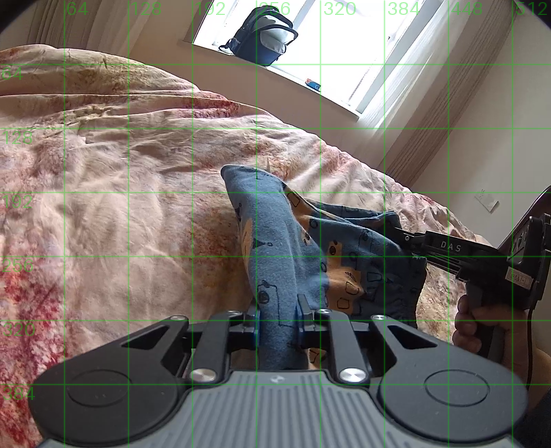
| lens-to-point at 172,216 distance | 0.232 meters. |
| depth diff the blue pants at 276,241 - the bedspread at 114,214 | -0.038 meters. |
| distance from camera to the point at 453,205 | 1.367 meters. |
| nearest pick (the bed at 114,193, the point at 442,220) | The bed at 114,193. |
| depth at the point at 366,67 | 1.948 meters. |
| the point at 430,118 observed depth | 1.396 meters. |
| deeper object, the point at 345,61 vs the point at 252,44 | The point at 345,61. |
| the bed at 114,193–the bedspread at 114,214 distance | 0.032 meters. |
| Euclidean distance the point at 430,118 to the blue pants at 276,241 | 1.833 meters. |
